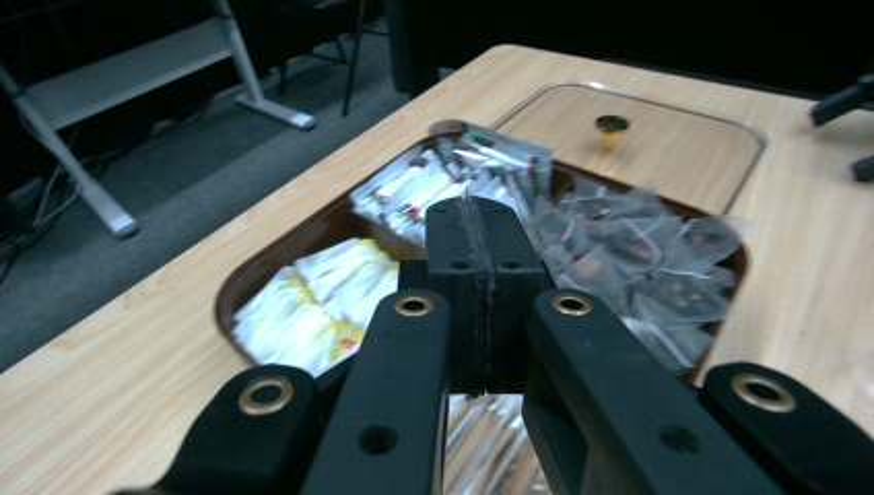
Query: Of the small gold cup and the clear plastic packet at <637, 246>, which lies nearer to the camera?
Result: clear plastic packet
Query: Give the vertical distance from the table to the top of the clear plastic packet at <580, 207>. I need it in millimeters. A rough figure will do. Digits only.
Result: 68
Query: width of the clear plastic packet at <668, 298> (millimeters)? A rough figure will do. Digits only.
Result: 27
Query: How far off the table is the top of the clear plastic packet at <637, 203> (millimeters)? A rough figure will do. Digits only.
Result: 75
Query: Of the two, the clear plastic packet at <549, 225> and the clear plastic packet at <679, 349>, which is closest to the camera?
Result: clear plastic packet at <679, 349>
